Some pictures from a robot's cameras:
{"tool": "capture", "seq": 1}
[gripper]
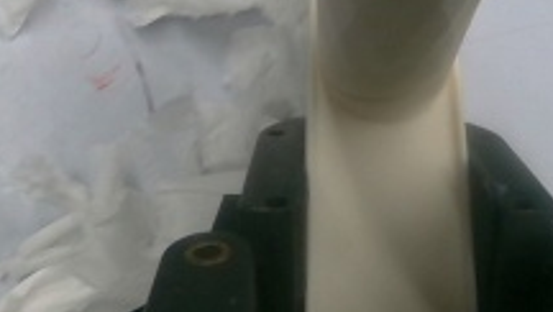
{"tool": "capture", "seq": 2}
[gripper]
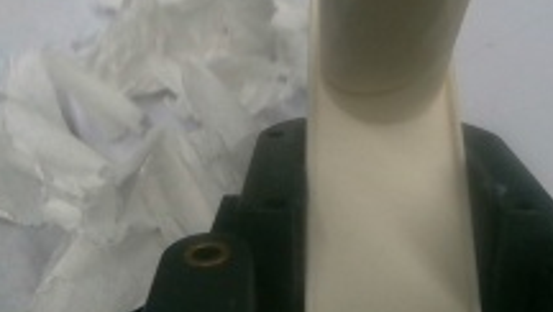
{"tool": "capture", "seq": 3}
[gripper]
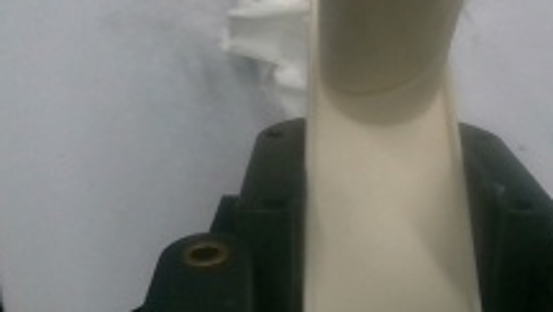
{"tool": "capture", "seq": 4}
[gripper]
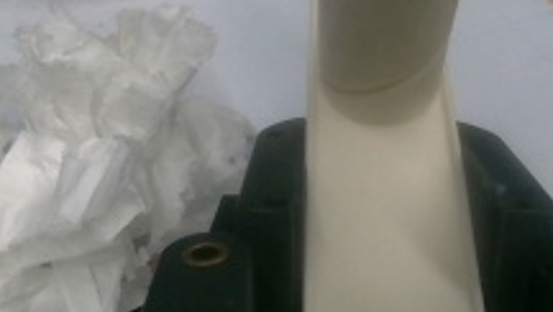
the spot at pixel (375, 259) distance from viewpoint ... 8.3 cm
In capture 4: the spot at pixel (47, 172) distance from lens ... 17.6 cm
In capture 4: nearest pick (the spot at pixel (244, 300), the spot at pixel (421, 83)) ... the spot at pixel (244, 300)
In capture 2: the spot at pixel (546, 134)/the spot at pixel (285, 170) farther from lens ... the spot at pixel (546, 134)
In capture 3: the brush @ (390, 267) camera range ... 8.2 cm
